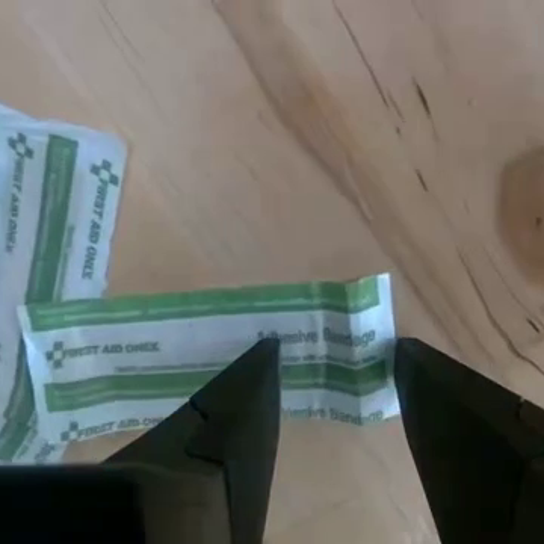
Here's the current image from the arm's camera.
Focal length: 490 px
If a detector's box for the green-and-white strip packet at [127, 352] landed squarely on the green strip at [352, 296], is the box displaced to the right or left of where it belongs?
right
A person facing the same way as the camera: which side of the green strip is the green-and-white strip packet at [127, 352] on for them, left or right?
left
